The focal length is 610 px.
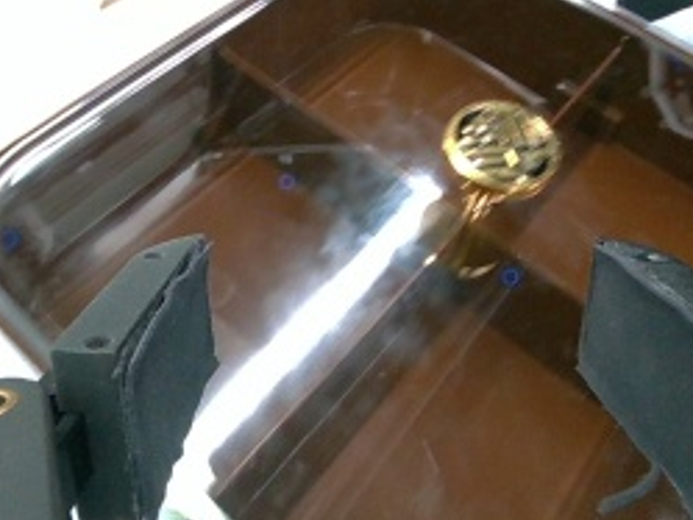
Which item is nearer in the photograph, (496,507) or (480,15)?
(496,507)

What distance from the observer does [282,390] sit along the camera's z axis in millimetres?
225

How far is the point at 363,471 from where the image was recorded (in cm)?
21.4

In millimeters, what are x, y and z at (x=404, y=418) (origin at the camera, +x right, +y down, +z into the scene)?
(21, 58, 224)

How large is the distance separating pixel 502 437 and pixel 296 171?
141 mm

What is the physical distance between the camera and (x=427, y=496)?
0.21 metres

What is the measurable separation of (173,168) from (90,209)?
4.1 cm

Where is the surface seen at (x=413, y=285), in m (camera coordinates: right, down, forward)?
(0.027, 0.010, 0.249)

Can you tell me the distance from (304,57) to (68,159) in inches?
5.17

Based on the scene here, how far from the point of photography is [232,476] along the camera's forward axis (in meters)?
0.21

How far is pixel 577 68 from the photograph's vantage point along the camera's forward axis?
28.4cm

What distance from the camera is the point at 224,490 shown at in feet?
0.68

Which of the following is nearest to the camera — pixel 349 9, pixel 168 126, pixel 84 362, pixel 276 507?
pixel 84 362

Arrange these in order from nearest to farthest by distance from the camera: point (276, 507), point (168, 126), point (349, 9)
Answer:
point (276, 507) → point (168, 126) → point (349, 9)

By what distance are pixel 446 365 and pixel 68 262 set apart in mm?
156

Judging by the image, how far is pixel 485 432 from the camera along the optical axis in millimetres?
224

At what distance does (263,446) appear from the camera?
0.704 feet

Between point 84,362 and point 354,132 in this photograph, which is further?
point 354,132

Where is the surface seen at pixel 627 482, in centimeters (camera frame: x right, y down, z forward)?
(10.1, 8.0, 21.9)

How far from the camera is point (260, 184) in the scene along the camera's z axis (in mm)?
269

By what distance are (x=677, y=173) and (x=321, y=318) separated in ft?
0.60
